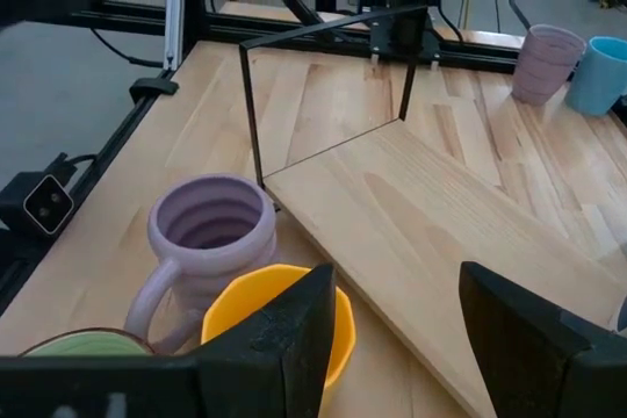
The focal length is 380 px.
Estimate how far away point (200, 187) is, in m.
0.286
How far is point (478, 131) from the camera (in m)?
0.560
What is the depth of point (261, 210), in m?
0.280
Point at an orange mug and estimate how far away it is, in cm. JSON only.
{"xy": [251, 290], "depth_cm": 24.8}
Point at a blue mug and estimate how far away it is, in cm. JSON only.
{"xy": [615, 59], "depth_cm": 57.5}
